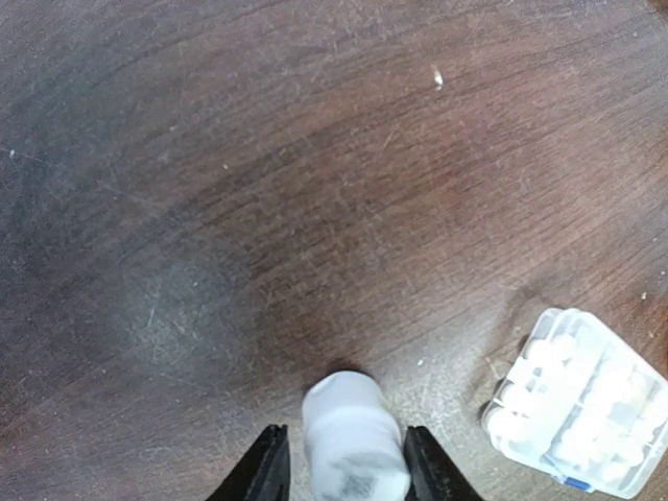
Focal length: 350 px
Quick one: depth of pixel (70, 313) in centimetres?
approximately 11.8 cm
How far into the scene is pixel (307, 341), counting from the camera in centimetres?
approximately 12.6 cm
How far does the camera sit from pixel (136, 139) in centimetres?
approximately 11.9 cm
